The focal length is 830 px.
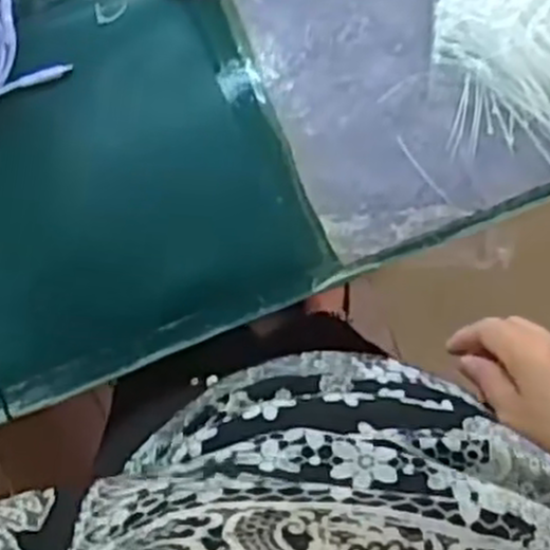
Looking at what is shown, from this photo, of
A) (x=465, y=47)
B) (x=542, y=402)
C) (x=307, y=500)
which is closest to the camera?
(x=307, y=500)

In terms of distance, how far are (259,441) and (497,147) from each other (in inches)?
16.29

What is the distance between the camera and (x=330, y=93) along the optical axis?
2.118 feet

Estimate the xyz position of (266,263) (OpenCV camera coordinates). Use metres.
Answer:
(-0.007, -0.009, 0.662)

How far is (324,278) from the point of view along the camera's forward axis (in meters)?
0.669

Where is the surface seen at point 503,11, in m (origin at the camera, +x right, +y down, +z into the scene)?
(0.173, -0.199, 0.620)

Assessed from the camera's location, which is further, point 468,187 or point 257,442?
point 468,187

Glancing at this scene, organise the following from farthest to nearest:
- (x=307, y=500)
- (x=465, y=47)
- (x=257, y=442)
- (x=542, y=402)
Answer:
(x=465, y=47) → (x=542, y=402) → (x=257, y=442) → (x=307, y=500)

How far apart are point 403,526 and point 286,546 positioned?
3.9 cm

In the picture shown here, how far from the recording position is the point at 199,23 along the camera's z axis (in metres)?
0.634

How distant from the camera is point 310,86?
644 millimetres

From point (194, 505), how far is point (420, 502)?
70 millimetres

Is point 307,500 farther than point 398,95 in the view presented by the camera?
No

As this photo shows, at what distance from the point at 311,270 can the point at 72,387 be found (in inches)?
8.30

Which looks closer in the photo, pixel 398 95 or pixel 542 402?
pixel 542 402

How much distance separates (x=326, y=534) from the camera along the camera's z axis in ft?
0.796

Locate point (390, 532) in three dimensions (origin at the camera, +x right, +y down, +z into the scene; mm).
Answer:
(34, 76, 249)

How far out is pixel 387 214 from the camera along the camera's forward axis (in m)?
0.669

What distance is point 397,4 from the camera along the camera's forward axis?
642 mm

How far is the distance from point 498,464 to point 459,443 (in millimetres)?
19

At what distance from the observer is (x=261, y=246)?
0.661 meters

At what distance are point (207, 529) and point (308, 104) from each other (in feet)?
1.505

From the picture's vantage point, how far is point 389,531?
0.819 ft
